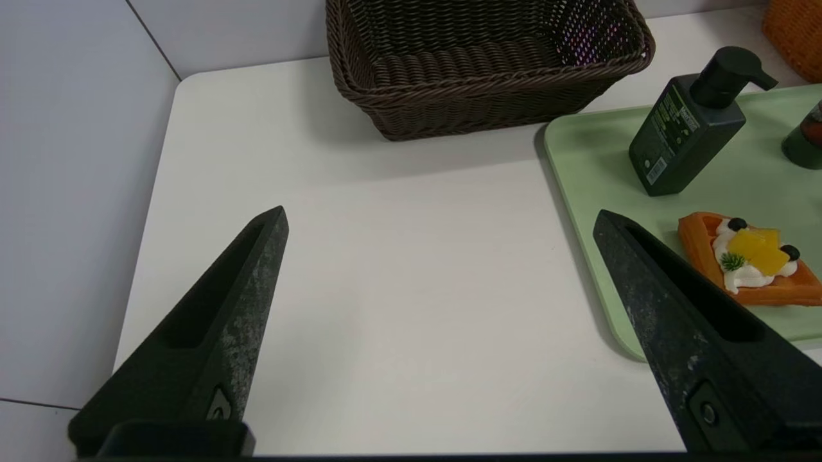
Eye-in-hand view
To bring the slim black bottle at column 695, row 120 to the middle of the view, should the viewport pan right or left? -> right
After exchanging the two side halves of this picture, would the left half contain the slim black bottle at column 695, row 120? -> yes
